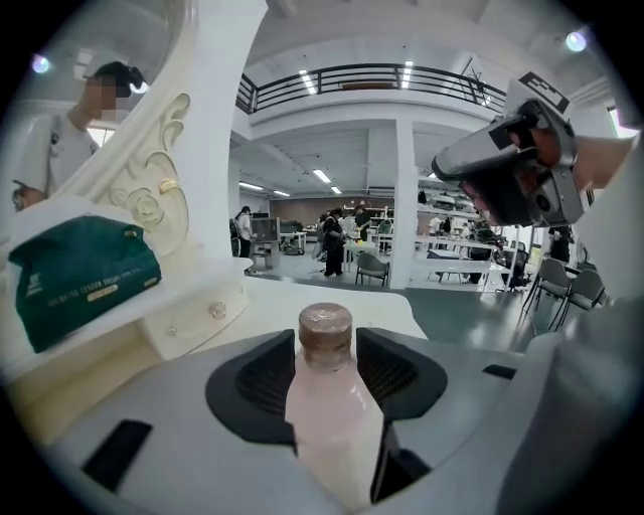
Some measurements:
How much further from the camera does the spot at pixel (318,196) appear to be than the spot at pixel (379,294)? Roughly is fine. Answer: 4.0 meters.
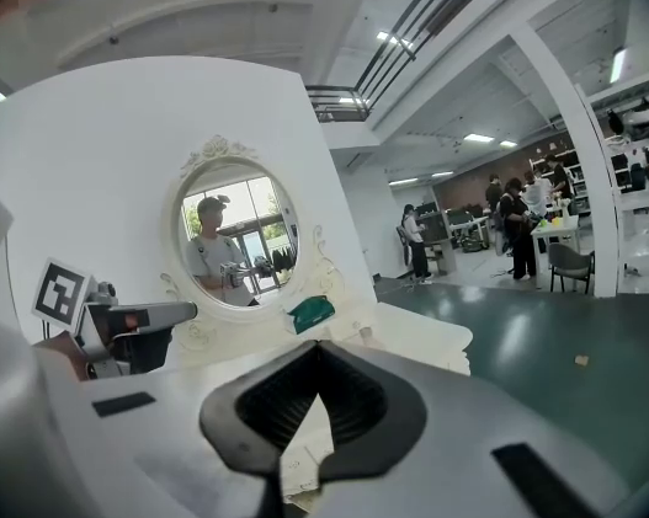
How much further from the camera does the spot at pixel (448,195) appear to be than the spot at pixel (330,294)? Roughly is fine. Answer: 3.7 meters.
